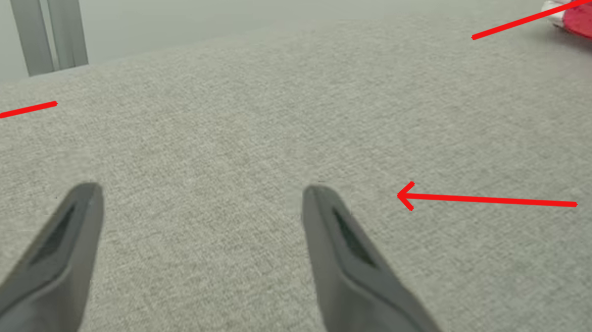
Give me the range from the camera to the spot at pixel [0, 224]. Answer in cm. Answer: 17.1
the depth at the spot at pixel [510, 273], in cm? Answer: 18.1
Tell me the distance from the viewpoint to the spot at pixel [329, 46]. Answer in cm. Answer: 35.0
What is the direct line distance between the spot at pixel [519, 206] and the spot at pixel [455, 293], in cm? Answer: 5.8
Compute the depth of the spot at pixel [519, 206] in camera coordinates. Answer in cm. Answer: 21.1
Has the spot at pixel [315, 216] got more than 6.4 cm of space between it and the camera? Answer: yes
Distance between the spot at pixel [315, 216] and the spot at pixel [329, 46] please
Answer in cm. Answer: 26.4
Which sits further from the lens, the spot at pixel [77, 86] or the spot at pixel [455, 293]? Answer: spot at pixel [77, 86]
